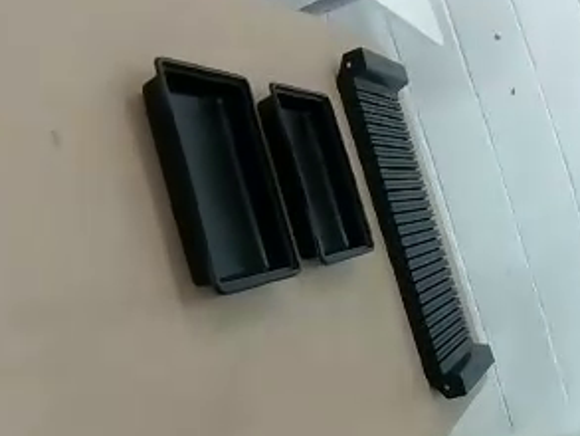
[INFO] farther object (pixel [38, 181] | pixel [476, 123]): Pixel [476, 123].
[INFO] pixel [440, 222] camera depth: 111.3 cm.
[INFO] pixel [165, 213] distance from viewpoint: 55.0 cm.
